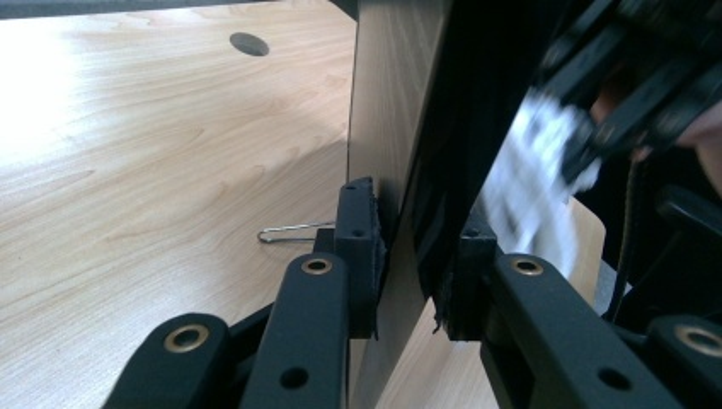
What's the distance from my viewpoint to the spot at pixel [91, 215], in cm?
25.3 cm
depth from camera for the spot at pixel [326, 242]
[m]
0.095 m
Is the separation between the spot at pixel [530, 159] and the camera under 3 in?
No
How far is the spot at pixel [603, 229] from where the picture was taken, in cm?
53.5 cm
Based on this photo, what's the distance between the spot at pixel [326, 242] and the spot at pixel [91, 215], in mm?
237 mm
